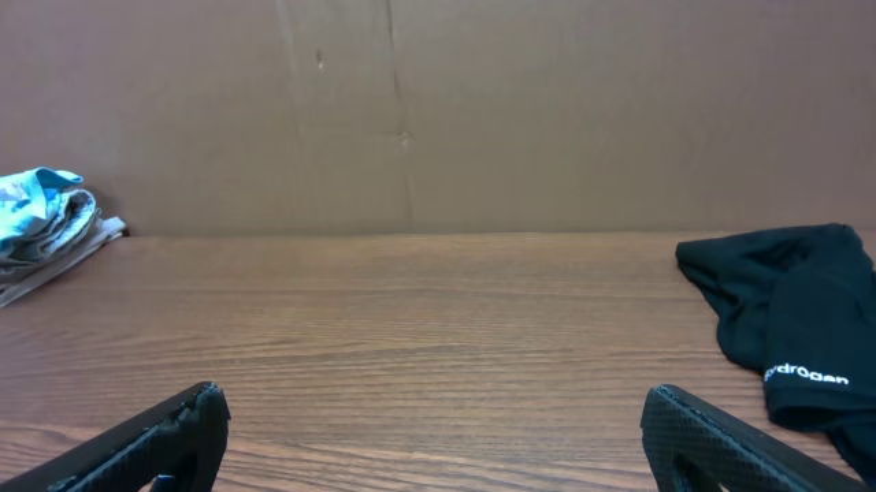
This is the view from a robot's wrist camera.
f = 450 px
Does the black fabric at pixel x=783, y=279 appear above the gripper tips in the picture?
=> Yes.
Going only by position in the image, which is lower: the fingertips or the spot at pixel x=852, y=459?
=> The spot at pixel x=852, y=459.
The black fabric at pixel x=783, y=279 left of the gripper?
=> No.
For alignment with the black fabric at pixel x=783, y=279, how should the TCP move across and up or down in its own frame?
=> Right 31.8 cm and down 12.5 cm.
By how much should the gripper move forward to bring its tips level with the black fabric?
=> 28.3 cm.
